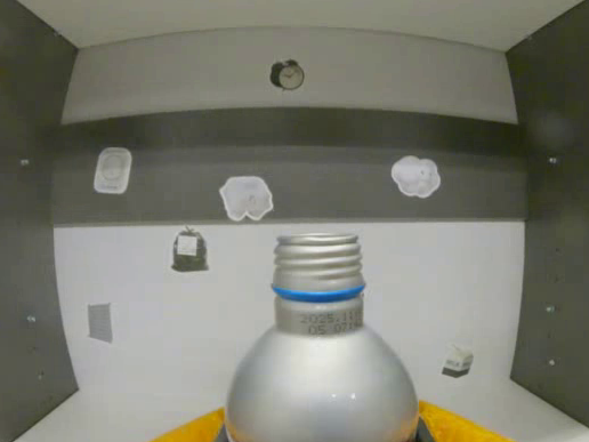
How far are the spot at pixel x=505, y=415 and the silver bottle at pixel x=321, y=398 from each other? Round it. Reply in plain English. Around 12 in, point to point.
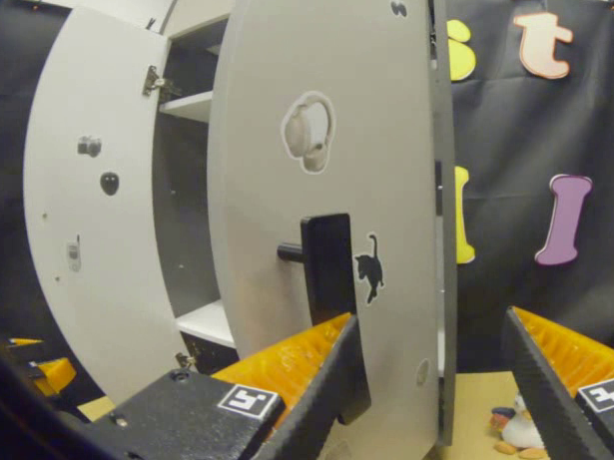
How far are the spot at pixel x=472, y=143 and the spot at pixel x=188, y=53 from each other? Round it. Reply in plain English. Around 31 in, point to point.
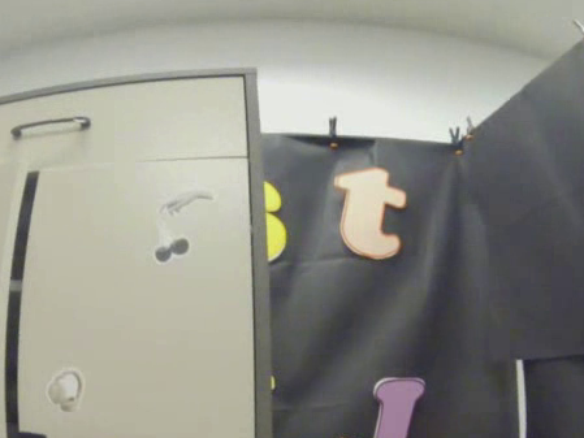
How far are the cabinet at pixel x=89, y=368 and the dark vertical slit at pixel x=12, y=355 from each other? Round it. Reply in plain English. Around 4 in, point to point.
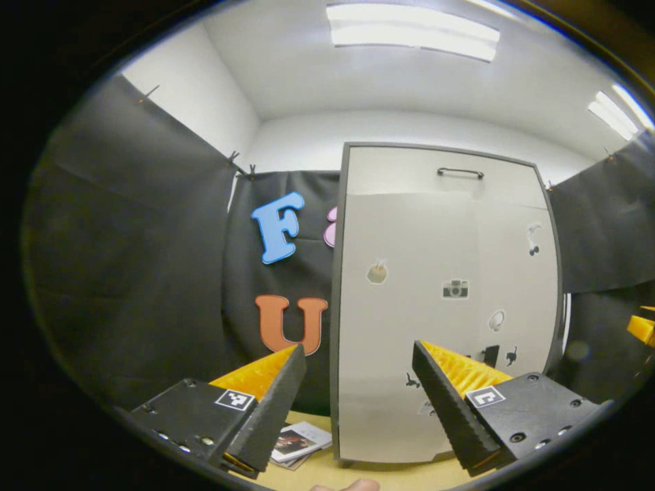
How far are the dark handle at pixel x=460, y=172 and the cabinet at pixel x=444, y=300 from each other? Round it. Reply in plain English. Around 13 in, point to point.
